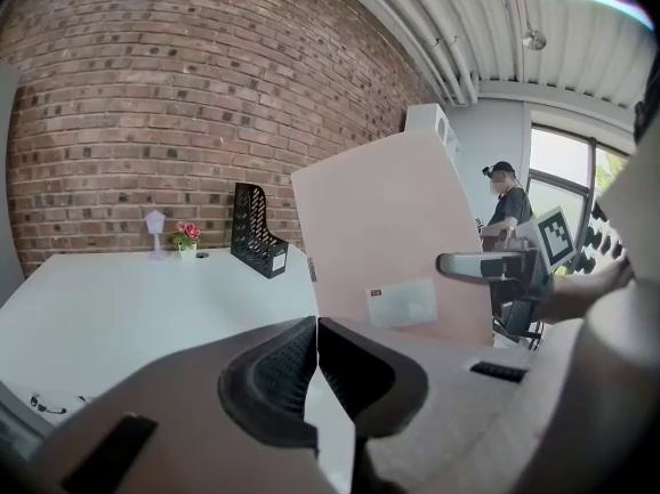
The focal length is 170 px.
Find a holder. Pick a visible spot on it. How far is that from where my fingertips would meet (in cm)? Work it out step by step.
Where the fingertips would meet: pixel (324, 314), depth ≈ 11.0 cm
Holder: pixel (256, 247), depth ≈ 62.2 cm
Forward = object depth − fingertip depth = 62.2 − 11.0 = 51.2 cm
Right of the fingertips ≈ -21.6 cm
Down from the fingertips ≈ -1.0 cm
Straight-line distance = √(forward² + right² + down²) = √(51.2² + (-21.6)² + (-1.0)²) = 55.6 cm
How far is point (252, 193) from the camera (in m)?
0.672
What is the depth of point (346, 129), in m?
0.935
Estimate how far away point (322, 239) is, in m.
0.250
